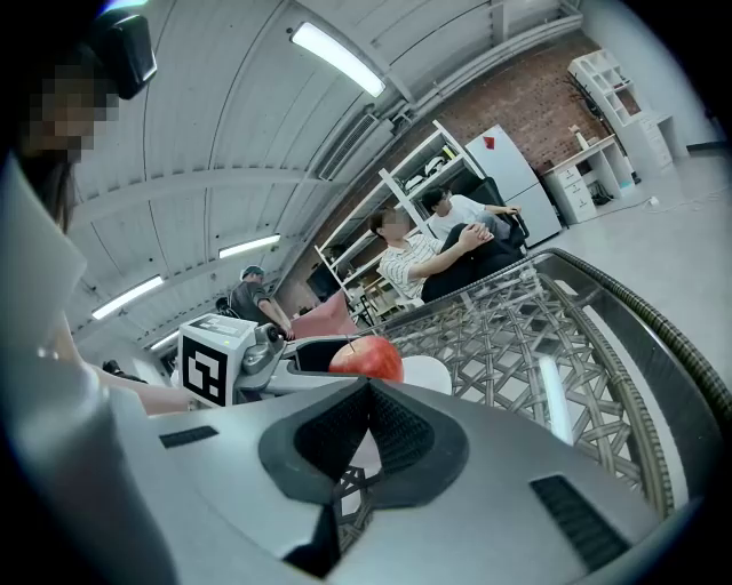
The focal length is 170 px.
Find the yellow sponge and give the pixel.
I can't answer that: there isn't a yellow sponge in the photo.

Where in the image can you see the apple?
(366, 359)

